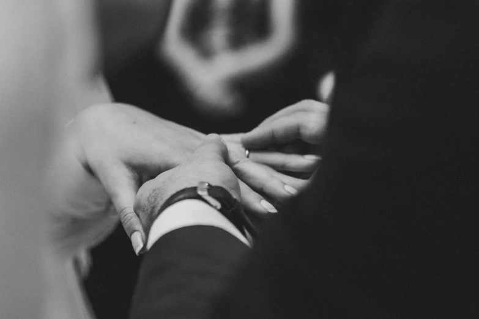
1. From where this photo was taken, how far away is the suit sleeve seen at (x=187, y=272), in meters? No need to be exact. Tell me briefly.
It's 0.53m away.
